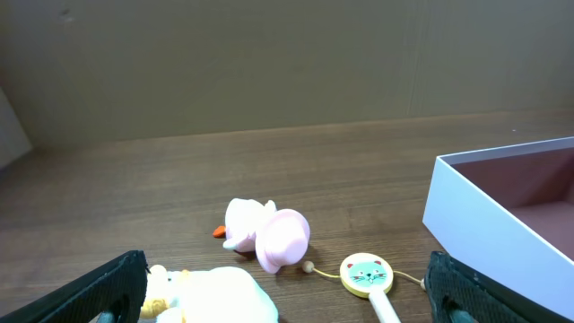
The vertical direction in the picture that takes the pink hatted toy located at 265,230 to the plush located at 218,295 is down.
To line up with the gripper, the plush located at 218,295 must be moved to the right in this image.
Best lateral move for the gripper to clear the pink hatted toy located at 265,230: right.
